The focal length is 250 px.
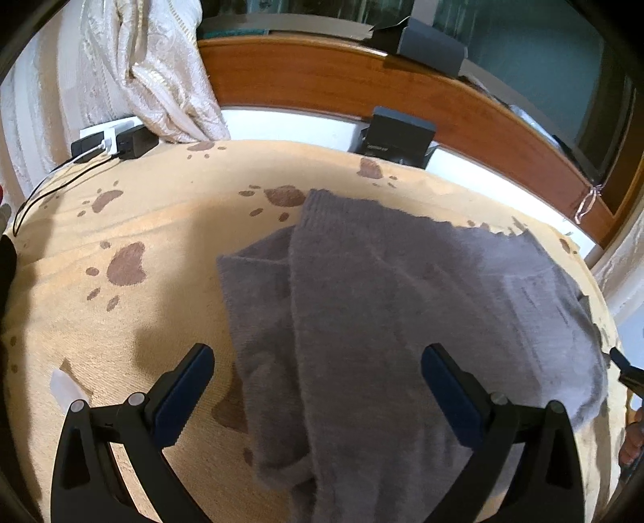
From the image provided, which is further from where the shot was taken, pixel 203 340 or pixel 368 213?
pixel 368 213

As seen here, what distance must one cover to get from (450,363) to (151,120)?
15.18 inches

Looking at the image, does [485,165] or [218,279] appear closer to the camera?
[218,279]

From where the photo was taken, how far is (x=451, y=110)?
0.260 meters

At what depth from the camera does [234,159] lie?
0.268m

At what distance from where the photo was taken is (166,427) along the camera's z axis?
0.057m

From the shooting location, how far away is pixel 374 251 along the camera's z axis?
0.176 metres

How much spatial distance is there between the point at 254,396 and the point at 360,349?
57mm

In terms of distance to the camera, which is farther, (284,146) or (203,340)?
(284,146)

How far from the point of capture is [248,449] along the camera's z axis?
0.097m

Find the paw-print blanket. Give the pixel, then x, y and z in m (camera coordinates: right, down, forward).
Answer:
[133,225], at (-0.167, -0.043, 0.177)

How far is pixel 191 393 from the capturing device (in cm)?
7.8

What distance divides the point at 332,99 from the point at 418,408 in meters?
0.352

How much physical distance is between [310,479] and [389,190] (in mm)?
287

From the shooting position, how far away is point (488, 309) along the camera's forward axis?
166 millimetres

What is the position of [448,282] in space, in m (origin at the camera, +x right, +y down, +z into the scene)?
(0.102, 0.008, 0.174)

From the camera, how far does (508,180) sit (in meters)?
0.328

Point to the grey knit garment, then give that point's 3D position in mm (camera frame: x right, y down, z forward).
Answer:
(382,306), at (39, 20, 142)

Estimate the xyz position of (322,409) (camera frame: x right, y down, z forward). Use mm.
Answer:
(2, 60, 97)
